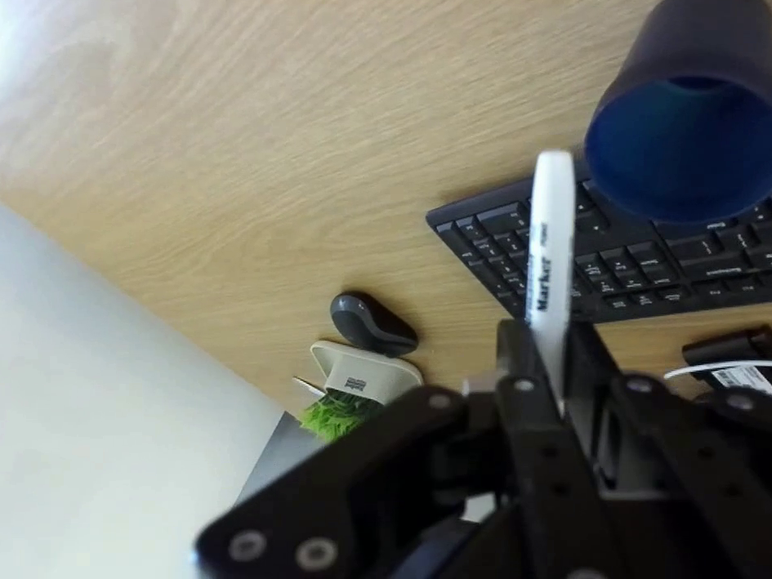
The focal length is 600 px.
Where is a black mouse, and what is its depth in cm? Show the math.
Pixel: (368, 324)
Edges: (333, 299), (405, 353)
Apparent size = sqrt((405 - 333)^2 + (353 - 299)^2) = 90 px
Physical size ≈ 9.4 cm
Distance from the camera = focal length * physical size / apparent size = 600 * 9.4 / 90 = 62.7 cm
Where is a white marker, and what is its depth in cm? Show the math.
Pixel: (550, 269)
Edges: (528, 281), (570, 283)
Apparent size = sqrt((570 - 528)^2 + (283 - 281)^2) = 42 px
Physical size ≈ 1.2 cm
Distance from the camera = focal length * physical size / apparent size = 600 * 1.2 / 42 = 17.1 cm
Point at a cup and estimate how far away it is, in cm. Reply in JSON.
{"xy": [688, 140], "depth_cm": 25.6}
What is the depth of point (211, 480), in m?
1.01
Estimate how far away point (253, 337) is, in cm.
78.5
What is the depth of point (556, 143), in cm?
36.4
